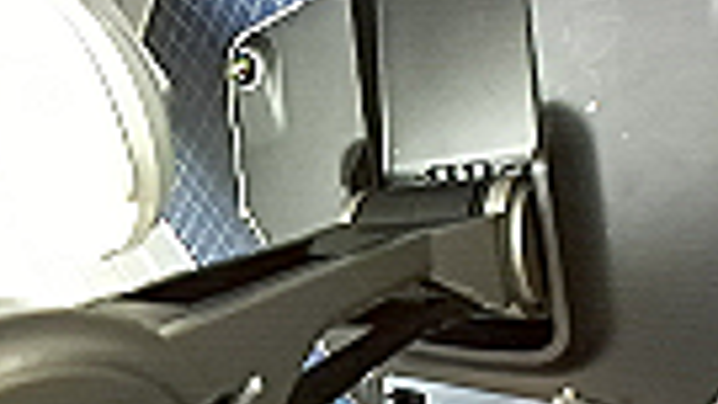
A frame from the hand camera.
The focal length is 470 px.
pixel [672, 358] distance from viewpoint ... 15 inches
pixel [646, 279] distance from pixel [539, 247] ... 3 inches
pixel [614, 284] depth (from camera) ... 16 inches
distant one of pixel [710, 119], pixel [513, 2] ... pixel [513, 2]
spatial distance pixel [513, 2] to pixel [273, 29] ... 12 inches
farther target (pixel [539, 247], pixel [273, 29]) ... pixel [273, 29]
